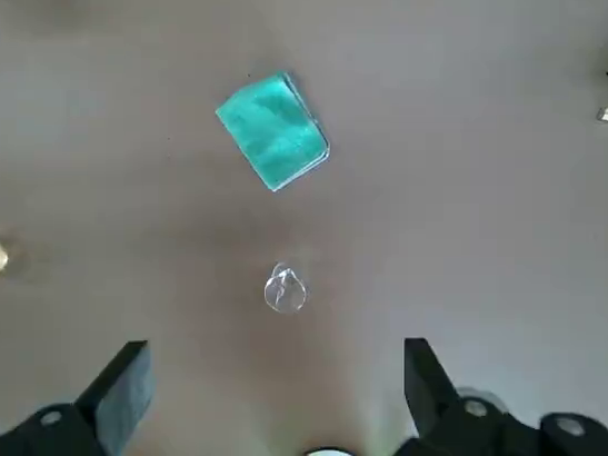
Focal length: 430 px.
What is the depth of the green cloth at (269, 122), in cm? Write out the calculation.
Physical size ≈ 14.9 cm
Endpoints: (247, 85), (301, 175)
Size in pixels = √((301 − 247)² + (175 − 85)²) = 105 px
Depth = focal length × physical size / size in pixels = 430 × 14.9 / 105 = 61.0 cm
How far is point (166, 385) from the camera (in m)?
0.74
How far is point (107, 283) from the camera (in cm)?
70.5
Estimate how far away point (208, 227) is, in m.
0.67
